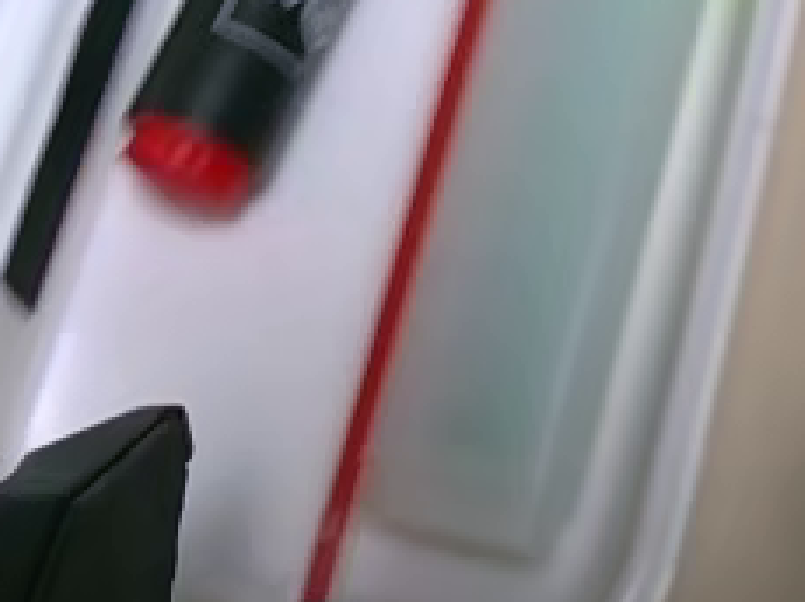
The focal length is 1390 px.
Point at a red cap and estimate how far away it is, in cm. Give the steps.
Position in the image: (187, 162)
Edges: (130, 137), (246, 194)
Apparent size = sqrt((246 - 130)^2 + (194 - 137)^2) = 129 px
True size: about 1.6 cm
Distance = focal length * true size / apparent size = 1390 * 1.6 / 129 = 17.2 cm
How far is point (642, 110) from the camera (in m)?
0.168
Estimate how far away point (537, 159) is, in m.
0.166
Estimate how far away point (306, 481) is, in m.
0.163
